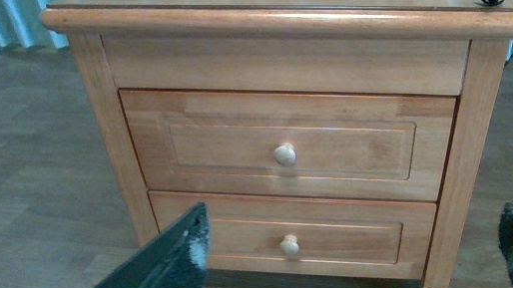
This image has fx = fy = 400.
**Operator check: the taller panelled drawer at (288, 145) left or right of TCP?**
From what I can see, left.

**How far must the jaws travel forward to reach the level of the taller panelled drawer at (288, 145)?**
Around 0.308 metres forward.

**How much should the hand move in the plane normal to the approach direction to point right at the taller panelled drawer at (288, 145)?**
You'd move 0.038 metres left and 0.182 metres down.

